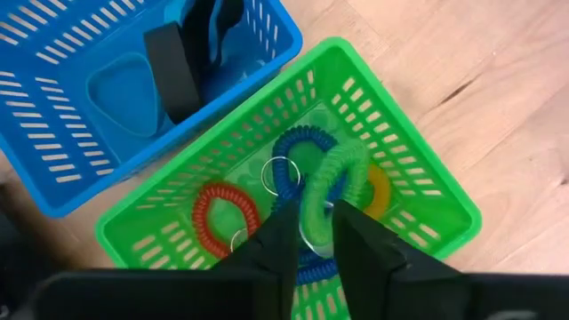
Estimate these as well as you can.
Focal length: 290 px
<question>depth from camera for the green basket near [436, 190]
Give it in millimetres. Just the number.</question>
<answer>142</answer>
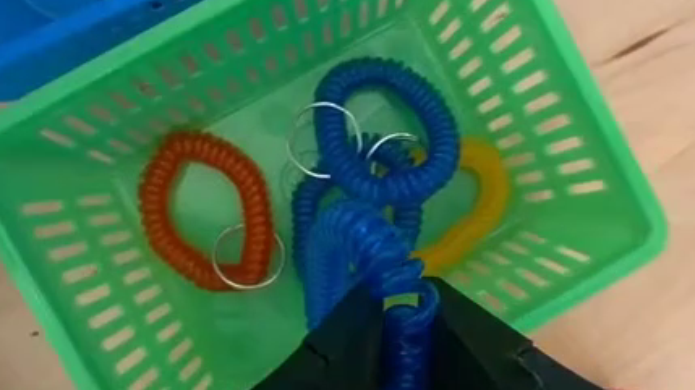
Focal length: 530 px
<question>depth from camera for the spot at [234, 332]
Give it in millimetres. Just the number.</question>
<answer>185</answer>
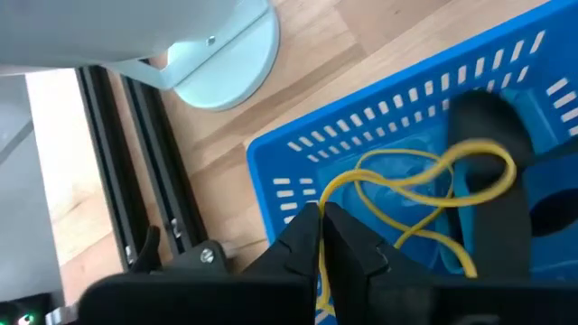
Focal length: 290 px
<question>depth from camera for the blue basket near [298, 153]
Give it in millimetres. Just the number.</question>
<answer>165</answer>
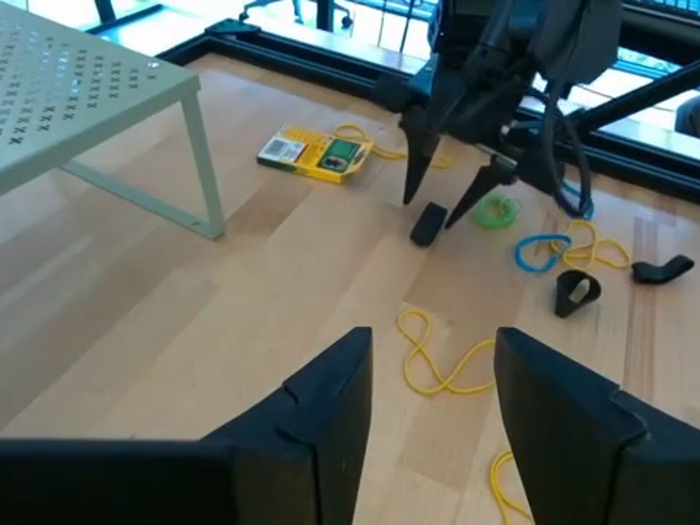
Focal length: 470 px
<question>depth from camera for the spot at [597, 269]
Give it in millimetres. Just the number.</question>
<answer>444</answer>
